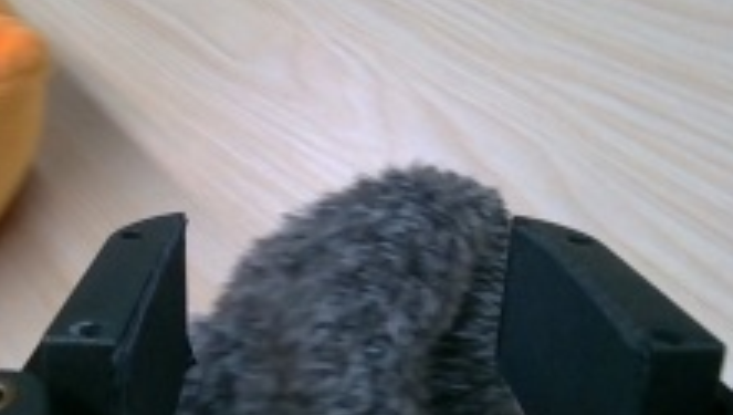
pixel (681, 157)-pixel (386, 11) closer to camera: pixel (681, 157)
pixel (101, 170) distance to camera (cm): 22.7
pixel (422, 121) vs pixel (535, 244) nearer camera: pixel (535, 244)
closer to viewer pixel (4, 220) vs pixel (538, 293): pixel (538, 293)
